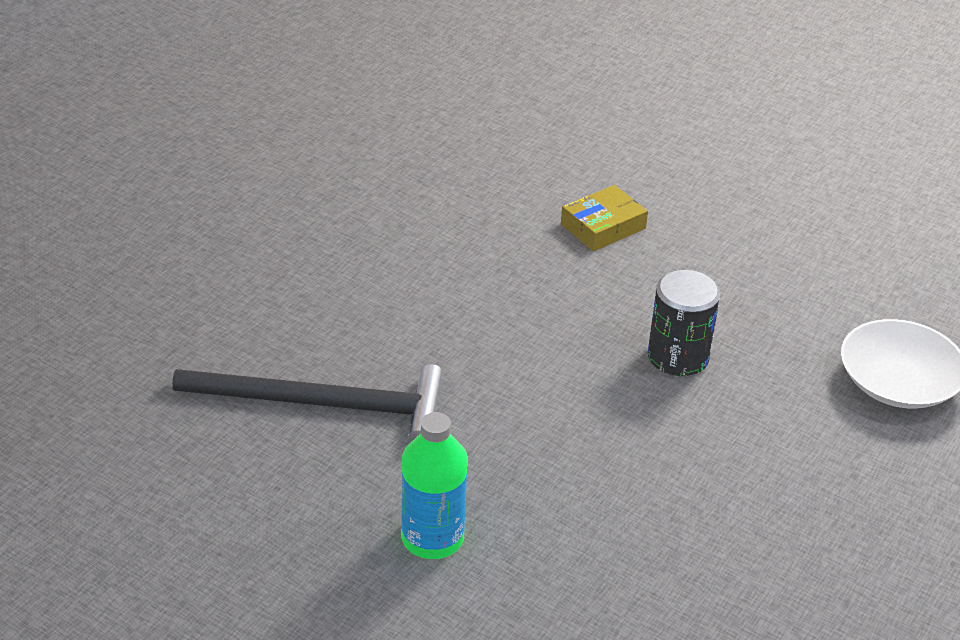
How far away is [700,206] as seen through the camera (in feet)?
7.334

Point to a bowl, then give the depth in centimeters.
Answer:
(902, 363), 200.5 centimeters

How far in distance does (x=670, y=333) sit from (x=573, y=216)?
28.8 centimetres

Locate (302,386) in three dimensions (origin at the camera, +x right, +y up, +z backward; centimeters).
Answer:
(-20.3, -7.6, -190.5)

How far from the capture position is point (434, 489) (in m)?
1.681

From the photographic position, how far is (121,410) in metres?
1.901

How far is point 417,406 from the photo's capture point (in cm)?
188.9

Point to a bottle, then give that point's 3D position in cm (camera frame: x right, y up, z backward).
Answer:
(434, 490), at (-4.6, -17.2, -168.2)

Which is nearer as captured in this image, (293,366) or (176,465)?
(176,465)

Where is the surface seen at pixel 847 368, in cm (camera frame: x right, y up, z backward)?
(42.9, -5.7, -194.6)

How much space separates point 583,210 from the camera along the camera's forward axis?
7.113ft

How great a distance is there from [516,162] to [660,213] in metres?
0.218

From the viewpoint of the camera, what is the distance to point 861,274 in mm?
2138

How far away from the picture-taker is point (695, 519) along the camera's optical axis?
5.929ft

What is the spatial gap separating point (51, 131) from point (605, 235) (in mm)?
788

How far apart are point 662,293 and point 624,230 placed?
10.20 inches

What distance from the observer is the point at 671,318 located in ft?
6.304

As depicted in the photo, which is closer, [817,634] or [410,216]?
[817,634]
